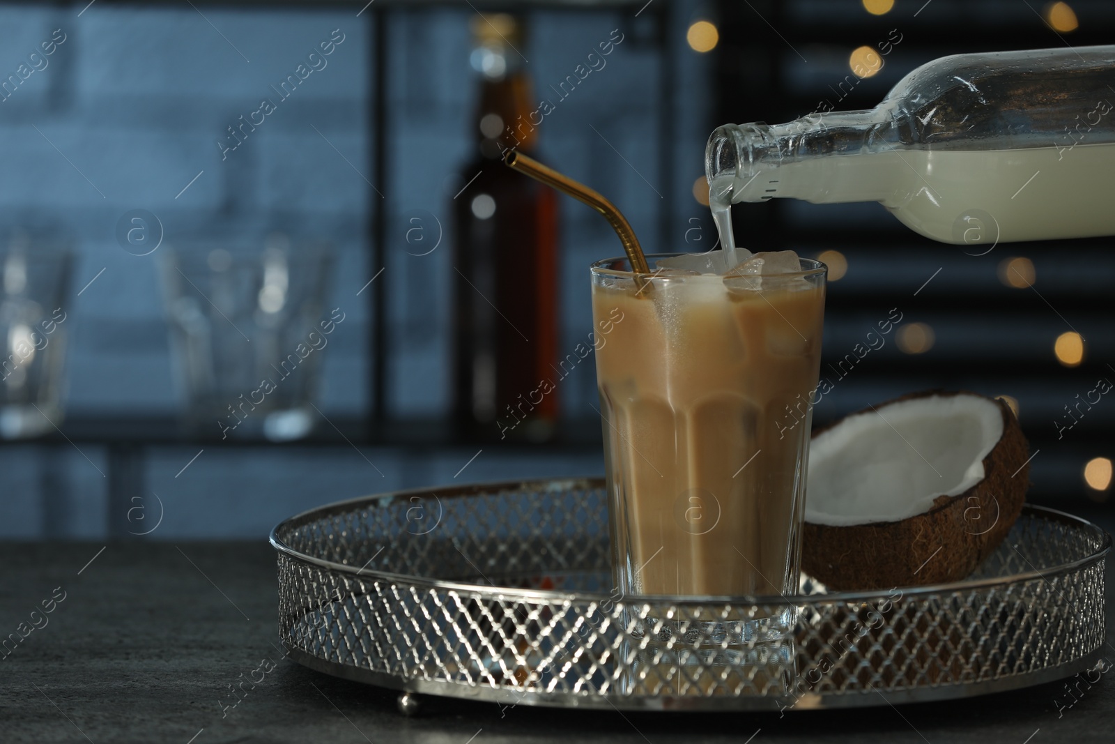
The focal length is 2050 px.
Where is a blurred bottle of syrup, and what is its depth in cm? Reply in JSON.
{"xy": [505, 258], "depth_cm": 133.8}
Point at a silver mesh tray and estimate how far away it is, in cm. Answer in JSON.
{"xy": [599, 653], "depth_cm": 78.6}
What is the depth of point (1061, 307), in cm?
153.1
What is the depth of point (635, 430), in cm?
81.4
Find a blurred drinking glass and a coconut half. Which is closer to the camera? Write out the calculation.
Blurred drinking glass: pixel (248, 334), depth: about 130.9 cm
Coconut half: pixel (913, 491), depth: about 85.6 cm
Compare the depths: 85.6 < 130.9
Answer: coconut half
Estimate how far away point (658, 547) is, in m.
0.814
